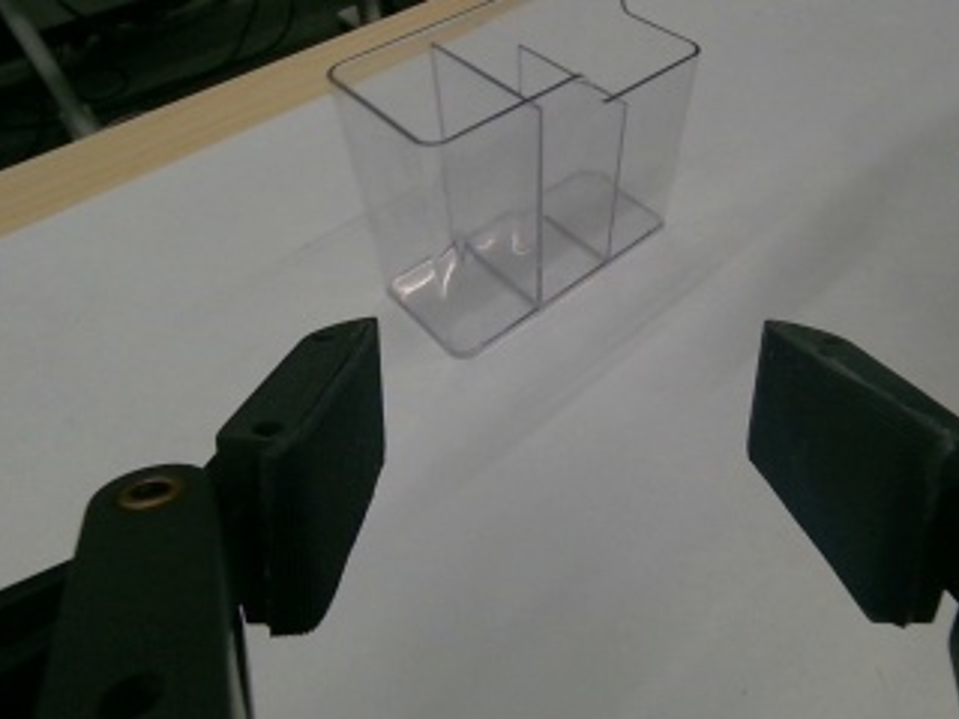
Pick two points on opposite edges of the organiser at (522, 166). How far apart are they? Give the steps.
True size ≈ 13.2 cm
Edges: (367, 210), (680, 129)
Size in the image = √((680 - 367)² + (210 - 129)²) = 323 px
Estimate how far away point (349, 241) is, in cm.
31.4
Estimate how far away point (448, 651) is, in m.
0.200
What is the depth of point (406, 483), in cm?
23.5
